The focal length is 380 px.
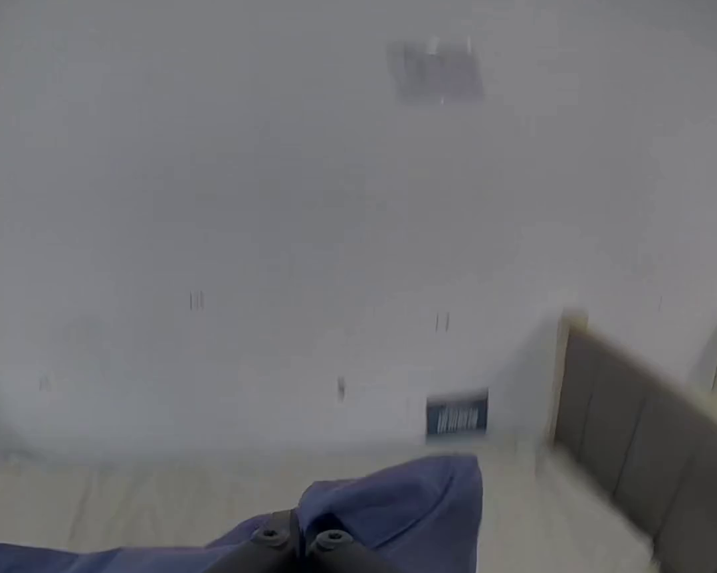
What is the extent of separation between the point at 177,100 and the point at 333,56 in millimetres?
396

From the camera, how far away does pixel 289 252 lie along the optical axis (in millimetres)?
892

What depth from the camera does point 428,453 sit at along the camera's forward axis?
901 millimetres

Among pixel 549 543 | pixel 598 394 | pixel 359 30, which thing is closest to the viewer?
pixel 549 543

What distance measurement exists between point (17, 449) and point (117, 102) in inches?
51.48

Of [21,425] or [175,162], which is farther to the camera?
[21,425]

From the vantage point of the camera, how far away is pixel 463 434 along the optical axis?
0.979m

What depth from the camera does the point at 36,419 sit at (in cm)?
92.4

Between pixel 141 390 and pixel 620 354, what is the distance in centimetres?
120.5

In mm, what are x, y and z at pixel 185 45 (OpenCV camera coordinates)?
(-408, -645, 791)

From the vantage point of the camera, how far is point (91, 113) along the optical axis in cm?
79.6

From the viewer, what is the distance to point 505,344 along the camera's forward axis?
0.954 m

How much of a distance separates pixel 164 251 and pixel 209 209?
0.161 m

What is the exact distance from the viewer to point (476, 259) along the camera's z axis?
917 mm

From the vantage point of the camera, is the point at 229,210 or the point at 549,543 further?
the point at 229,210

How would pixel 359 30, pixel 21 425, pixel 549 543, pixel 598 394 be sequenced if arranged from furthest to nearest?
pixel 21 425 > pixel 359 30 > pixel 598 394 > pixel 549 543

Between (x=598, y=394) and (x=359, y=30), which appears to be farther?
(x=359, y=30)

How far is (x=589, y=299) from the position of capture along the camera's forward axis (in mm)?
947

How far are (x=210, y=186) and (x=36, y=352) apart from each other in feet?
2.602

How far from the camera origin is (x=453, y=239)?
90.7 cm

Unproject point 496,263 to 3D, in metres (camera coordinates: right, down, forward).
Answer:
(0.345, -0.064, 0.920)

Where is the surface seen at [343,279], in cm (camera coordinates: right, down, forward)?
(-3.6, -1.6, 90.8)

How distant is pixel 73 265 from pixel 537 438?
1347 millimetres
